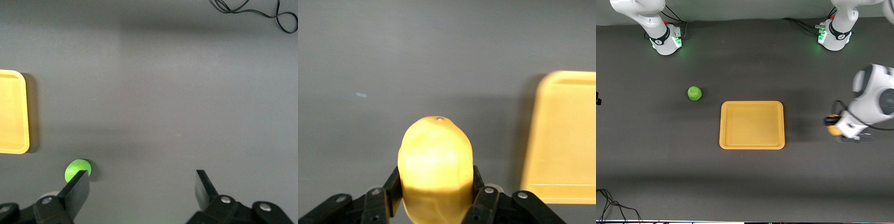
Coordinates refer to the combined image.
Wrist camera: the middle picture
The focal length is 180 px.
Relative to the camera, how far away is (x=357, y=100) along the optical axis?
1.076ft

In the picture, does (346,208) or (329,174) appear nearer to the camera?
(346,208)

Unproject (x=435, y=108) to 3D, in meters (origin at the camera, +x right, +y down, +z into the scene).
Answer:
(-0.025, -0.011, 0.336)

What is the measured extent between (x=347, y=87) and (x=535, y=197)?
0.331 metres

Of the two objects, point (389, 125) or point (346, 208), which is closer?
point (346, 208)

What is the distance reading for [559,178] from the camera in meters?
0.376

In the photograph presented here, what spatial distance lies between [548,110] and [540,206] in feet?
0.910

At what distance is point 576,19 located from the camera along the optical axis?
30.1 cm

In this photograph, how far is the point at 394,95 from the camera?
328mm

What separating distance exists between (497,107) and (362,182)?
0.315 metres

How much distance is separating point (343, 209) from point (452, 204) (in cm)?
6.5

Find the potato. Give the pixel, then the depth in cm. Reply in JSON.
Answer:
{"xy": [436, 172], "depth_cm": 11.4}

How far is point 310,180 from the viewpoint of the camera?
1.215ft

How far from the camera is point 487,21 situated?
29.8 centimetres

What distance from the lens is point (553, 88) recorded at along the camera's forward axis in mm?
323

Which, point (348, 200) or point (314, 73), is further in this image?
point (314, 73)

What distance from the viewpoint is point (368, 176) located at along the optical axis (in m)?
0.372

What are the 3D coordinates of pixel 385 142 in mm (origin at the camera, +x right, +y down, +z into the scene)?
(-123, 55, 352)
